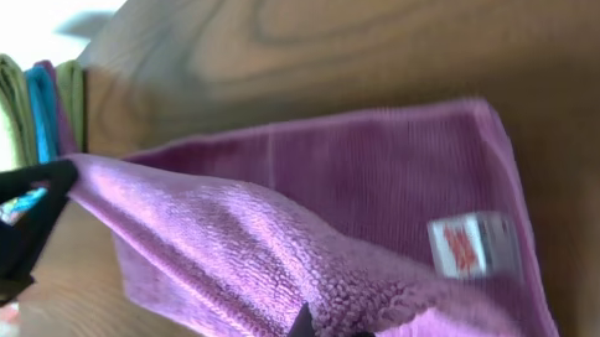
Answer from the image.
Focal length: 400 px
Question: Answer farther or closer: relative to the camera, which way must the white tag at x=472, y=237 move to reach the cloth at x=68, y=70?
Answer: farther

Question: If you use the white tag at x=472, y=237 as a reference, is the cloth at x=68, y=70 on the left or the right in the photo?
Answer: left

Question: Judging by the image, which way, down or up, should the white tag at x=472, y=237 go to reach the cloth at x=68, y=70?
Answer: up

